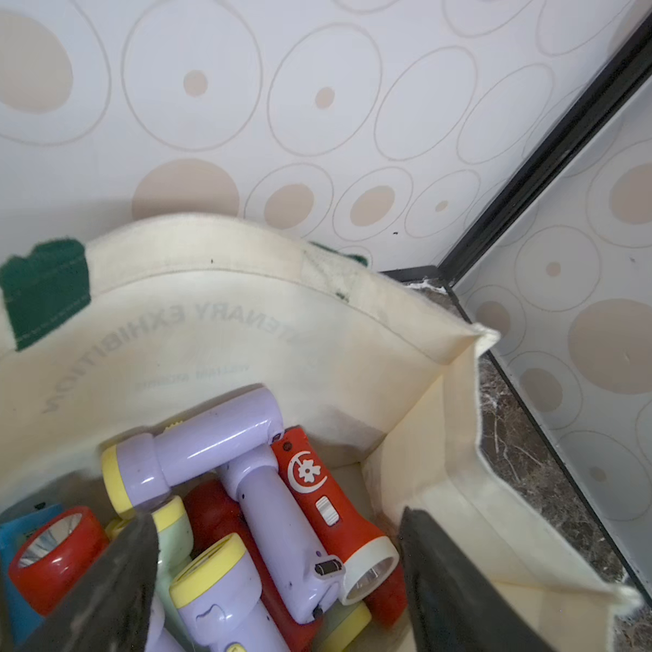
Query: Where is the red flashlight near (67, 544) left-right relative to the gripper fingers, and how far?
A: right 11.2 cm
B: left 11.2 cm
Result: B
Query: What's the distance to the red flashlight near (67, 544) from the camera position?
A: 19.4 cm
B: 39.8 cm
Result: A
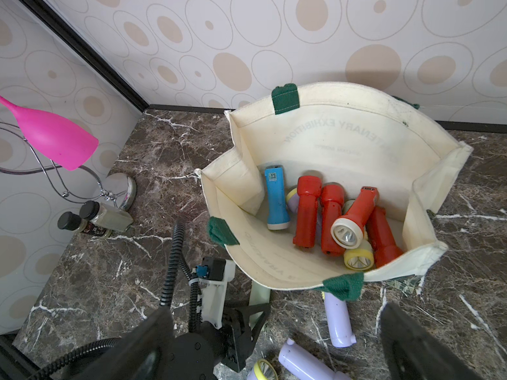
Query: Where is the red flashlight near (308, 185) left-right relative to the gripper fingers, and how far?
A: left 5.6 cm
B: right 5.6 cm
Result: B
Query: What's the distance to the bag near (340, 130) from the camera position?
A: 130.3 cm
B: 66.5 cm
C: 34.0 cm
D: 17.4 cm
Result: C
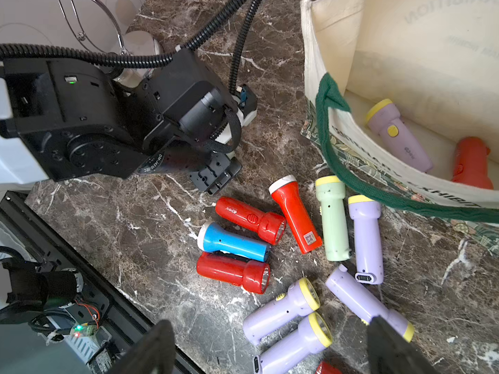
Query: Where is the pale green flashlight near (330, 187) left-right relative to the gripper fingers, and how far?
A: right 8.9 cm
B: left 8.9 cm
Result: A
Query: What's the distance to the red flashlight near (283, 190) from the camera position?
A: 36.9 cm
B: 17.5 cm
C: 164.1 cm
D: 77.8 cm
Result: A
